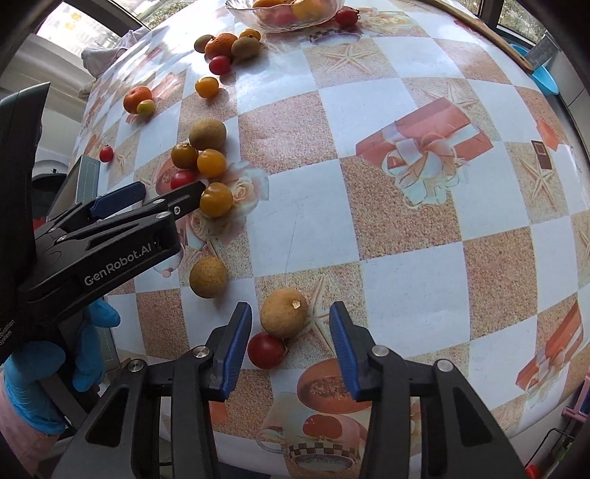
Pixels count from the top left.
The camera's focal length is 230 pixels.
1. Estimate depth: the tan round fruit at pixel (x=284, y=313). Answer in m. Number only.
0.113
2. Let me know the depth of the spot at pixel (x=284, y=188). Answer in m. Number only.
0.139
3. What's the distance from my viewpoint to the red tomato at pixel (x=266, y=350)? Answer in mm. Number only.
117
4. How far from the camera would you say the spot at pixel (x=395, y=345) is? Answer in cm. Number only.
11.4
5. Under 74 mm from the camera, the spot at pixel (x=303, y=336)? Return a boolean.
false
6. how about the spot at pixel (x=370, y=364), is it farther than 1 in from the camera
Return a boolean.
true
